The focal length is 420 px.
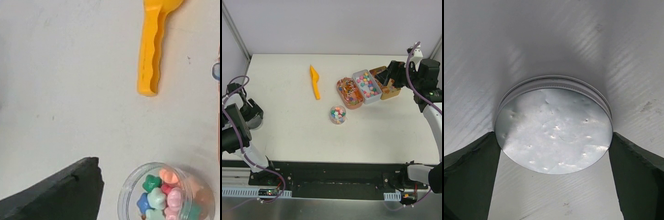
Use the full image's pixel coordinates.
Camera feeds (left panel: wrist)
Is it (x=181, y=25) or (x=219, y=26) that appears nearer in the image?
(x=219, y=26)

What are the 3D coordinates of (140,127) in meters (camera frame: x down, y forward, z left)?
(0.022, 0.548, -0.040)

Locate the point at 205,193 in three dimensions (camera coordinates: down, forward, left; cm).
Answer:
(8.8, 43.3, -10.0)

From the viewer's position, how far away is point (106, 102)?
0.604 metres

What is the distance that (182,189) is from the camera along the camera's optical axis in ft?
1.371

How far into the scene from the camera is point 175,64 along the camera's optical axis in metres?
0.542

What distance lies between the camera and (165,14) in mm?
554

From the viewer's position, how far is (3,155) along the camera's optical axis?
0.716m

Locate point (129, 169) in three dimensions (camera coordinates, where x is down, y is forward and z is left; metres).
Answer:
(0.074, 0.538, -0.026)

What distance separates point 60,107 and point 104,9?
0.165 m

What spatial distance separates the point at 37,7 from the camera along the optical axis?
0.796 metres

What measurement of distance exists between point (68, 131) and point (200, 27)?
24.2 centimetres

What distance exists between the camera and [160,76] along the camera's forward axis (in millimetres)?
552

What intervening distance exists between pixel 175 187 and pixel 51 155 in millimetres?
259

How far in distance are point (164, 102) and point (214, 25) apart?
0.117 m

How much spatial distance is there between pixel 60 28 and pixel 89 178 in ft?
2.007

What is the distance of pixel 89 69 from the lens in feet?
2.132

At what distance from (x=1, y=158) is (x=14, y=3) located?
302 mm

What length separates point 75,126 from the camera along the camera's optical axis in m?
0.630
